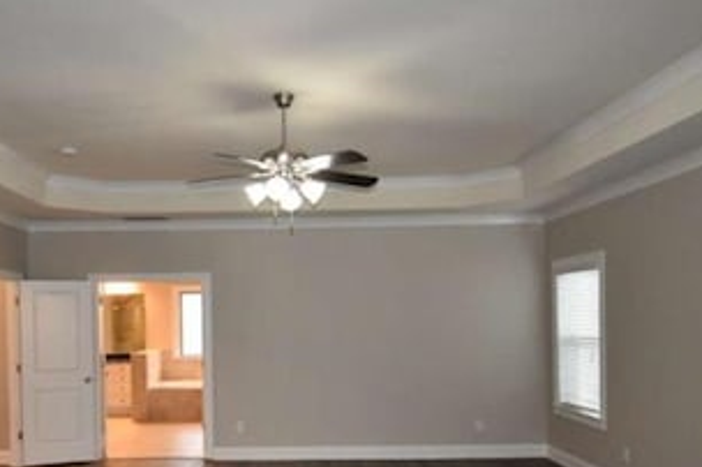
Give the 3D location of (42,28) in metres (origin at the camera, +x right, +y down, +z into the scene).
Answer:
(-1.41, -0.91, 2.89)

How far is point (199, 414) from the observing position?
30.1 ft

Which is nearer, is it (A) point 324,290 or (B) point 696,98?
(B) point 696,98

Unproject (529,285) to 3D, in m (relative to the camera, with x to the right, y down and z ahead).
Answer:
(1.82, 0.59, 6.91)

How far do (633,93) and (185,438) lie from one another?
6197 millimetres

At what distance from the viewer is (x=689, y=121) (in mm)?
3868

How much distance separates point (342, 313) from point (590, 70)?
11.9 feet

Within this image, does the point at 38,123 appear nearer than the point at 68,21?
No

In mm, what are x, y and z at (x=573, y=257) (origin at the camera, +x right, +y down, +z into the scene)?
(2052, 277, 6318)

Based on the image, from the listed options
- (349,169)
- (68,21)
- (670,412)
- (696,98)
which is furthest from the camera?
(349,169)

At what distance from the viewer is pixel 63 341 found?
611 cm

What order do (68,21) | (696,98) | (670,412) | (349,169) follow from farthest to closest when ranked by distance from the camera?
(349,169) > (670,412) > (696,98) > (68,21)

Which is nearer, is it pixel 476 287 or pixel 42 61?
pixel 42 61

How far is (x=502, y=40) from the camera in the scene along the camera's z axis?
11.0 ft

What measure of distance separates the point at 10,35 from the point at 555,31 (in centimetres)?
255

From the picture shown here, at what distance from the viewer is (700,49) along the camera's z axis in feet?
11.8

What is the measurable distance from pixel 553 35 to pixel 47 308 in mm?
5153

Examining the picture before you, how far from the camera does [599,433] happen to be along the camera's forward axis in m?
5.72

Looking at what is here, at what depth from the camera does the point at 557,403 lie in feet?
21.6

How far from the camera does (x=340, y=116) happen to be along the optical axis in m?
4.34

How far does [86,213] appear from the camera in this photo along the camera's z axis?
6.00 metres

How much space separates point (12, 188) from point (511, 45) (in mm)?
3797

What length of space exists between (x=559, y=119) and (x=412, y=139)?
1.02m
